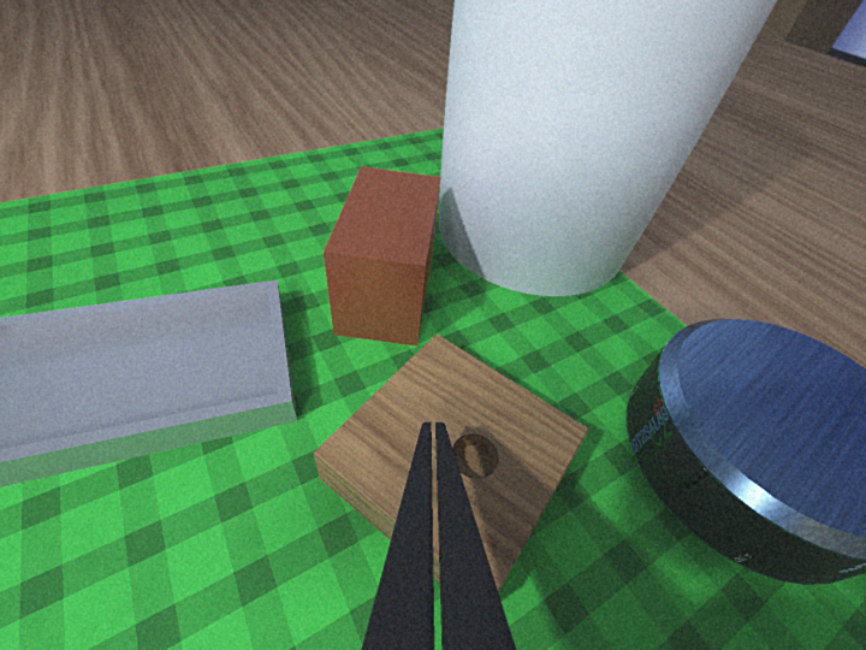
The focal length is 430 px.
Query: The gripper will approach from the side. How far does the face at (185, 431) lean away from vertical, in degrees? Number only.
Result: 0
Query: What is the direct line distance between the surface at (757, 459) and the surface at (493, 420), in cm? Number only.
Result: 7
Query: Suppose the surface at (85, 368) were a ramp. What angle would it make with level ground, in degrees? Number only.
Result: 0
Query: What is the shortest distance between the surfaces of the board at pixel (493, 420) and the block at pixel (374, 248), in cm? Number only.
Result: 1
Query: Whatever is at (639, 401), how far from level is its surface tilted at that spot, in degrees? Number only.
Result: 90
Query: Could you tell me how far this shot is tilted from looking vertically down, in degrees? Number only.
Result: 42
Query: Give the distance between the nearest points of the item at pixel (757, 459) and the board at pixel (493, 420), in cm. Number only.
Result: 2
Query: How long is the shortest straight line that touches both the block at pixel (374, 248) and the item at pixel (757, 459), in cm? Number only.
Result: 9
